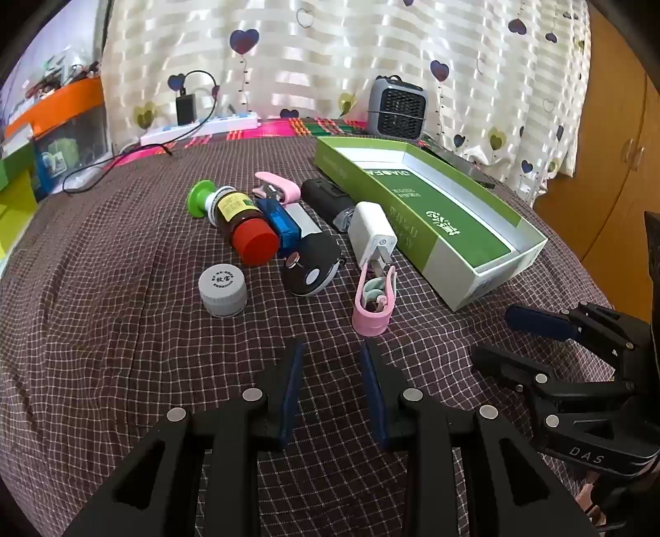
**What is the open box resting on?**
A dark checked cloth

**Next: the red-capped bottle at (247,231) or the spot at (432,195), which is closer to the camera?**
red-capped bottle at (247,231)

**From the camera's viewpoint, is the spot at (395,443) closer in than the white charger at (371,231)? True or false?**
true

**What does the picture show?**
Black robot grippers face a bed with a dark checked cover, holding a small pile of items and an open green and white box, with a curtain behind.

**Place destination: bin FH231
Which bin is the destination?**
The destination is bin FH231.

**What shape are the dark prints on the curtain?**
Heart

